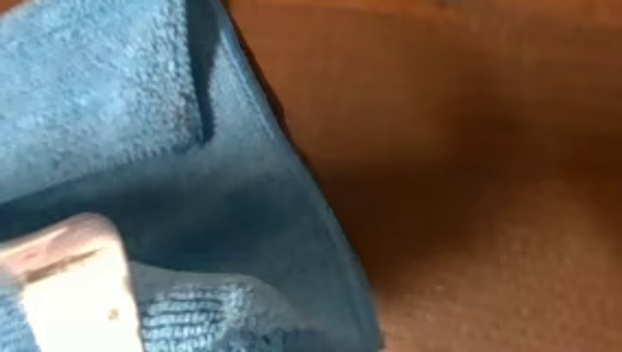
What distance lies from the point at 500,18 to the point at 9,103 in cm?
15.0

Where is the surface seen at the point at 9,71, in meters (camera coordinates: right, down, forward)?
(-0.098, -0.034, 0.218)

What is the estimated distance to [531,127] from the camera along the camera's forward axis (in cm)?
18.0

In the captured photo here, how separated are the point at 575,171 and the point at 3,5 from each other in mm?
201

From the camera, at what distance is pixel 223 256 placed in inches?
7.76

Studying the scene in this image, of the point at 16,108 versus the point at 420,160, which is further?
the point at 16,108

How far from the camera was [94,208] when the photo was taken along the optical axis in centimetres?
21.3

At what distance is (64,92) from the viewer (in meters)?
0.212

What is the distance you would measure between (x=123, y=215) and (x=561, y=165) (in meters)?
0.121

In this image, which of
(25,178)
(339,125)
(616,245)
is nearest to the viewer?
(616,245)

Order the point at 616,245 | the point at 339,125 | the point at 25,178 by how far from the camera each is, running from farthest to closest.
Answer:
the point at 25,178 → the point at 339,125 → the point at 616,245

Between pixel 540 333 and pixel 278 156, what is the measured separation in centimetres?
7.8

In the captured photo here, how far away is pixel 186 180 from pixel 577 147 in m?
0.102

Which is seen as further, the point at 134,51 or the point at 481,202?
the point at 134,51

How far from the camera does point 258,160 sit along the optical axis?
198 mm

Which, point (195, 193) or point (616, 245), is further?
point (195, 193)

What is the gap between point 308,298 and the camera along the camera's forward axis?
0.623 feet

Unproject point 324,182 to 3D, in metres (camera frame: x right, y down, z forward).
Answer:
(0.003, 0.002, 0.197)

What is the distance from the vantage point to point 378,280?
18.9cm

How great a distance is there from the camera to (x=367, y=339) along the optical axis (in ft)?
0.610

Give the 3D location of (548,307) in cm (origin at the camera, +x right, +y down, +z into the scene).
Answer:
(5.4, 3.0, 17.5)

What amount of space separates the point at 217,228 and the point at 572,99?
9.7cm

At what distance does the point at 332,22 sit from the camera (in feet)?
0.663
